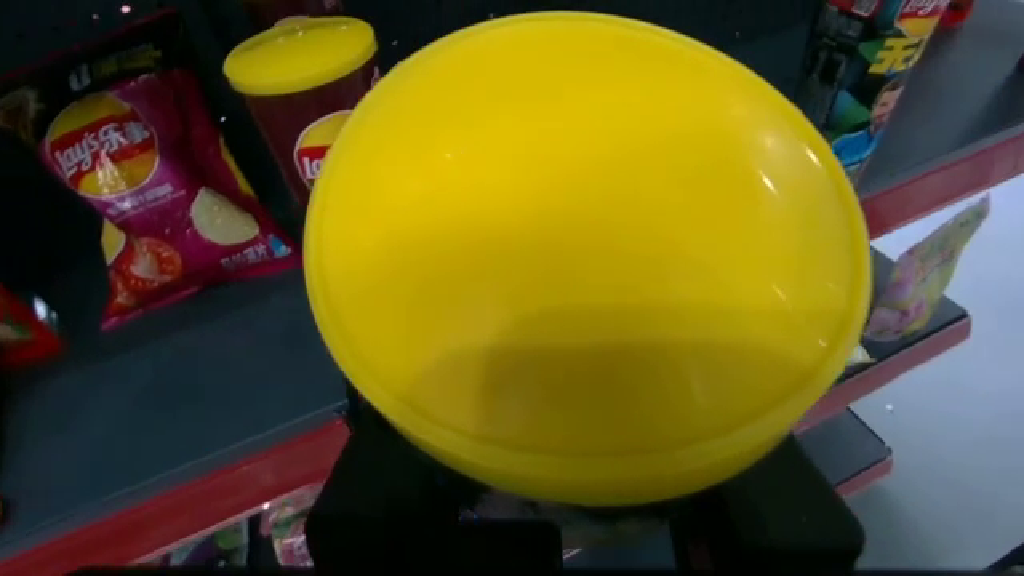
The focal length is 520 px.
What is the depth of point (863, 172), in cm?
43.1
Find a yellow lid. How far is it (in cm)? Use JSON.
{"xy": [300, 55], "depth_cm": 22.7}
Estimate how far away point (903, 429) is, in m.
1.32
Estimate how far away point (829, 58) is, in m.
0.38
